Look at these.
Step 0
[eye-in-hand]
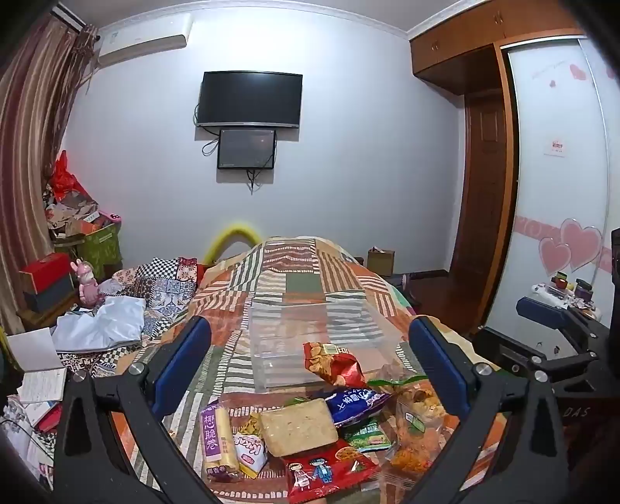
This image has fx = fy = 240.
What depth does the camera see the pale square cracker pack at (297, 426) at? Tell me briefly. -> Close to 7.8in.
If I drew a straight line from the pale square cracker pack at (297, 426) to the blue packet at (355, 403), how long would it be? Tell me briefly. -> ~3.2in
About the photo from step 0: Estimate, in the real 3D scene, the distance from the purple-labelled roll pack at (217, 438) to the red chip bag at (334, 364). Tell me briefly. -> Looks like 7.0in.
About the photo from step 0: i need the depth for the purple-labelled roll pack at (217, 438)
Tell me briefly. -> The purple-labelled roll pack at (217, 438) sits about 7.9in away.
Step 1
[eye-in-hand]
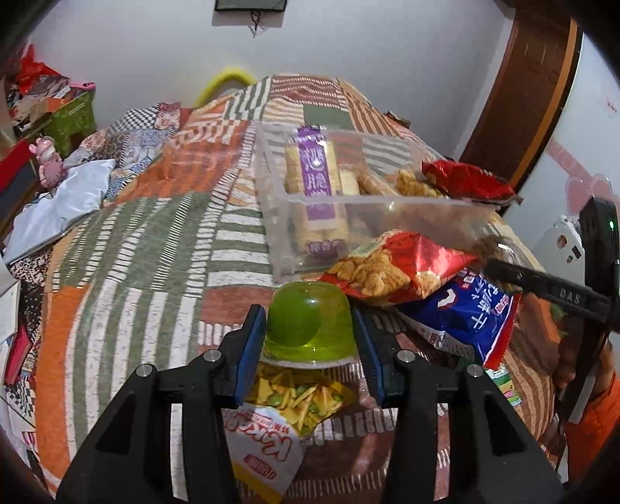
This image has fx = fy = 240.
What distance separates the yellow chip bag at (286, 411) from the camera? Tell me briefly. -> The camera is 4.2in from the yellow chip bag at (286, 411).
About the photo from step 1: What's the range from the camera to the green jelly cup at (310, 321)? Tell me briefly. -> It's roughly 4.2in from the lens.
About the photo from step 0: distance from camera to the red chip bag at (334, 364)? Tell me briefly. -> It's 11.1in away.
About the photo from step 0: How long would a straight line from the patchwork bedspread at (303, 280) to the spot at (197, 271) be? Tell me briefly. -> About 24.5in apart.
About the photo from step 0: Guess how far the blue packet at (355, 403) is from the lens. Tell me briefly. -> I'd say 9.6in.
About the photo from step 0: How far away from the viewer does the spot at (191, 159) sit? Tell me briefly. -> About 57.6in from the camera.
